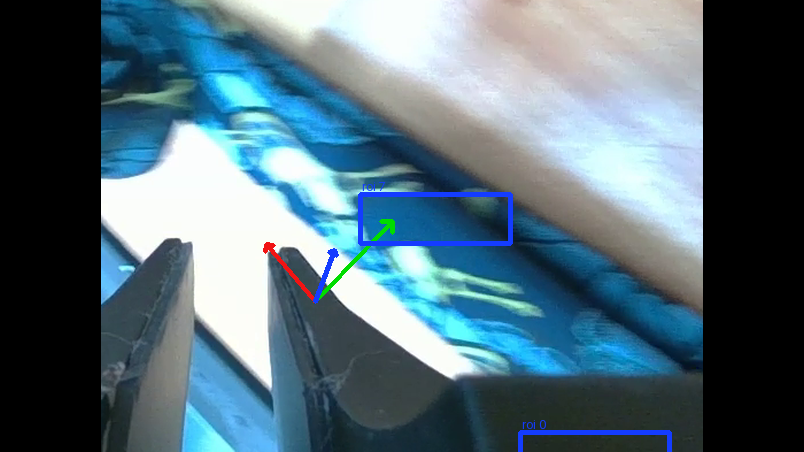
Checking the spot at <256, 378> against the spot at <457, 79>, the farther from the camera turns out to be the spot at <256, 378>.
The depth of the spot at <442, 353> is 20.9 cm.
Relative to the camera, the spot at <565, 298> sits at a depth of 14.1 cm.
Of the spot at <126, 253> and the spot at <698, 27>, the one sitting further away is the spot at <126, 253>.
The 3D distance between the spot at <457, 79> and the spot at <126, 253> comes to 27.1 cm.
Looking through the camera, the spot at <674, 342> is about 13.9 cm away.
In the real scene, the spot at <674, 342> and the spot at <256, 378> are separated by 24.2 cm, point to point.
